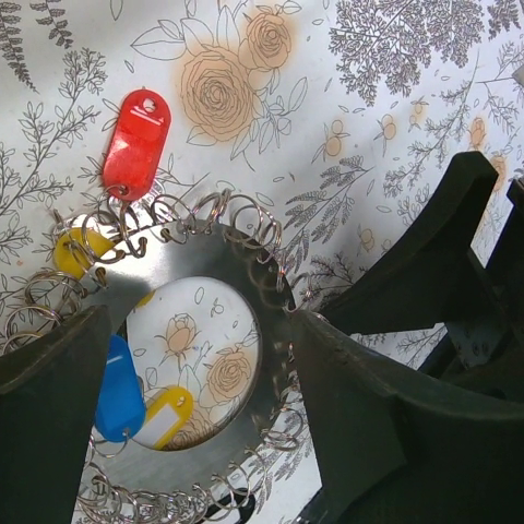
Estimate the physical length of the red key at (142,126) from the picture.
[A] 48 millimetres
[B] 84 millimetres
A

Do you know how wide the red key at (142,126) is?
21 millimetres

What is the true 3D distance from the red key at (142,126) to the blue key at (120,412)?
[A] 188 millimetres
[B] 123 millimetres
B

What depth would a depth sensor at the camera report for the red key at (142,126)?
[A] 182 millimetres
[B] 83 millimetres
A

